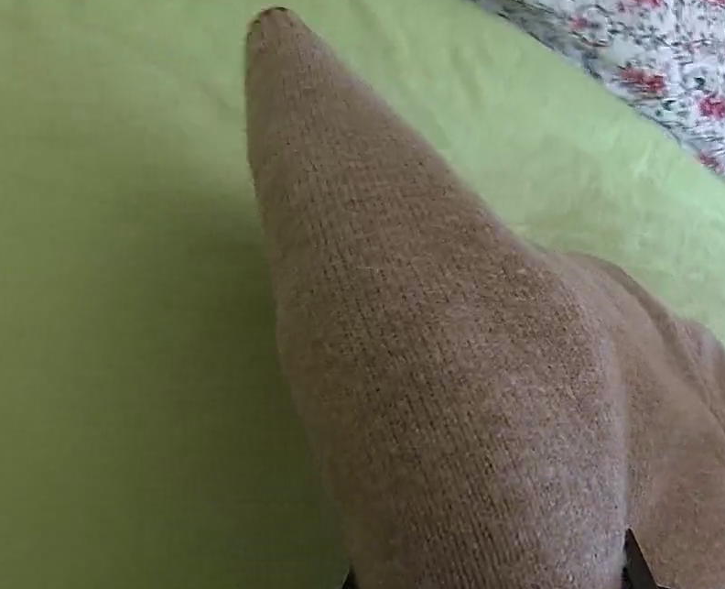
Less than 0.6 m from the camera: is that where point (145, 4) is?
yes
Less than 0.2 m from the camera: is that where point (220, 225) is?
no
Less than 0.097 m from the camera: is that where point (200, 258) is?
no
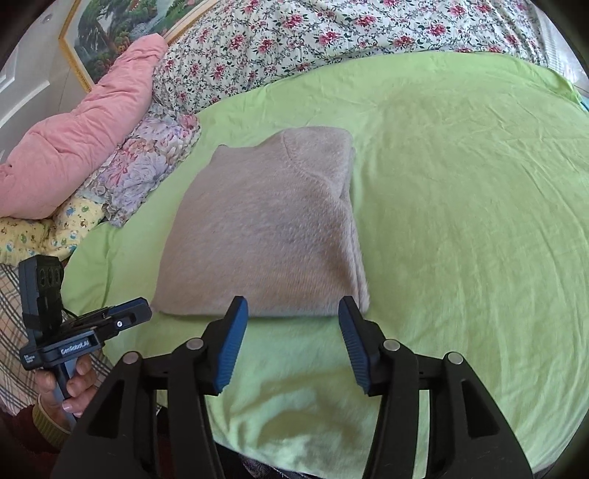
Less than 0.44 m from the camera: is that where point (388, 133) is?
yes
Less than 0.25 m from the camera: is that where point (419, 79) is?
no
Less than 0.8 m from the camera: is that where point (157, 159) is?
yes
